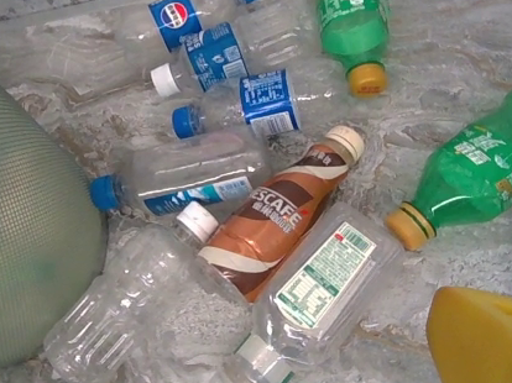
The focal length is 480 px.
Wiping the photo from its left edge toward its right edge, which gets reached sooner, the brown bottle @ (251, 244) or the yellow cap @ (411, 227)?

the brown bottle

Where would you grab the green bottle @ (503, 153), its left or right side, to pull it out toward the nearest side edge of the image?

right

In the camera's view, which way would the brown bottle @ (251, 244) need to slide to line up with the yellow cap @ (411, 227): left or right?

right

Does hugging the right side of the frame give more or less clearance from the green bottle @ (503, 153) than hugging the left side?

less

